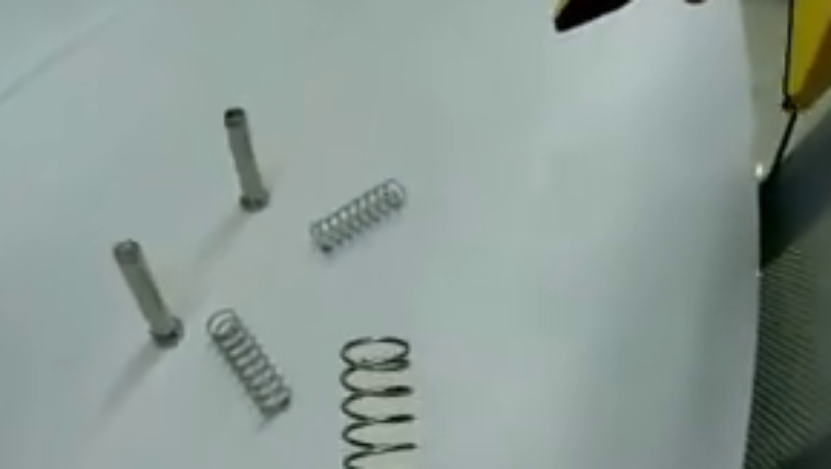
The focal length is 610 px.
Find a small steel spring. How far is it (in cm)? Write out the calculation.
Pixel: (386, 197)
Edge pixels: (314, 241), (403, 189)
Span in the image = sqrt((403 - 314)^2 + (241 - 189)^2) = 103 px
Physical span: about 5.4 cm
Distance = focal length * physical span / span in the image = 610 * 5.4 / 103 = 32.0 cm
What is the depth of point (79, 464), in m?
0.217
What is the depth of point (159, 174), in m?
0.349
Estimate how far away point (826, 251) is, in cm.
27.3
